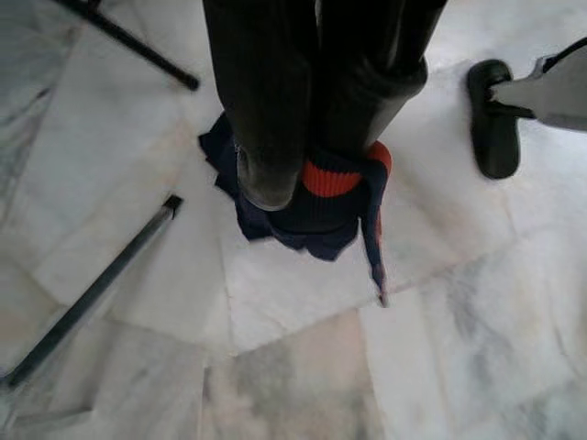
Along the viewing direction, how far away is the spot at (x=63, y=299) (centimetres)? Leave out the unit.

60.2

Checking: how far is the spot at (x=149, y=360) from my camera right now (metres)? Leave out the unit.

0.608

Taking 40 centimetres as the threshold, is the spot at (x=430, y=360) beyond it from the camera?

yes

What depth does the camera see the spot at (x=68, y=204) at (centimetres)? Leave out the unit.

59.2

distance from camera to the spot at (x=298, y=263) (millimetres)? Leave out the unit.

597

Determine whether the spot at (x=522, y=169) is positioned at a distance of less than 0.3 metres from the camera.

no

